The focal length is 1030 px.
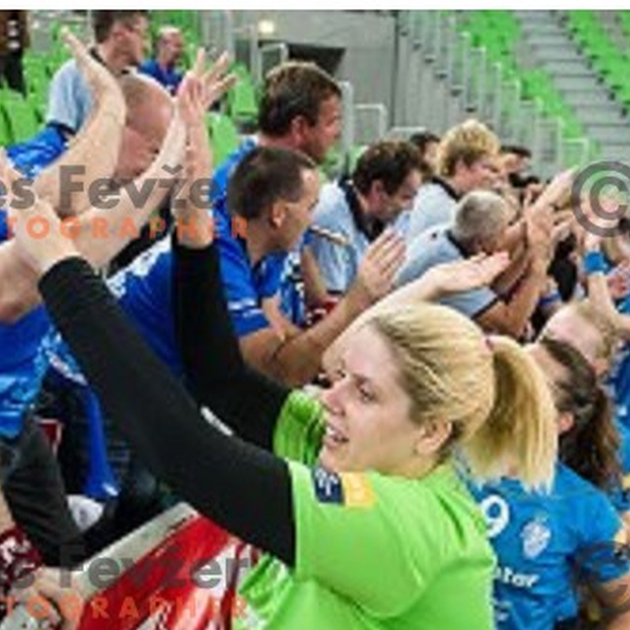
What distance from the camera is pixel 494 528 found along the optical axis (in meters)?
1.94

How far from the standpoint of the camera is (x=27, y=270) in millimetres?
1366

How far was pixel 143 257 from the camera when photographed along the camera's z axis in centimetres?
225

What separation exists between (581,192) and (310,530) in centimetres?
269

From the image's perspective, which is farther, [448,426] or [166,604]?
[166,604]

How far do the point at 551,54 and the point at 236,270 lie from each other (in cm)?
492

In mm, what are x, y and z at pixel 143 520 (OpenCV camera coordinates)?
(-485, 583, 2872)

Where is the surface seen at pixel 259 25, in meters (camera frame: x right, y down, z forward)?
(-0.41, -2.06, 7.54)

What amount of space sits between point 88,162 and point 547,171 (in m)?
5.23

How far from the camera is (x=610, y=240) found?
4.35 metres

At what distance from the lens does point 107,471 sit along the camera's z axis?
3027 mm

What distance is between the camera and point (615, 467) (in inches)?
92.2

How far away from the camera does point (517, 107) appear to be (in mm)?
6763

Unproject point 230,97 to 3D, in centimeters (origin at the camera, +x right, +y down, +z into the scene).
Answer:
(-60, -152, 733)

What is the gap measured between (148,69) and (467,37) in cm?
126

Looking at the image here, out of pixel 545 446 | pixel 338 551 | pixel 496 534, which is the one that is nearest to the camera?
pixel 338 551

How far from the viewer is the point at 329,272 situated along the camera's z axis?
3.46 meters

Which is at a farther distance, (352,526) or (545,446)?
(545,446)

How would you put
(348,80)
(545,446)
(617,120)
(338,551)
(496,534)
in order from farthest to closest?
(617,120) → (348,80) → (496,534) → (545,446) → (338,551)

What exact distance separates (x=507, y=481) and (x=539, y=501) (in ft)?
0.29

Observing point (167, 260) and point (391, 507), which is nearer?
point (391, 507)

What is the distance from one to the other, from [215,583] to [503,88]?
5149mm

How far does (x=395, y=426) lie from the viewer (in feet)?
4.49
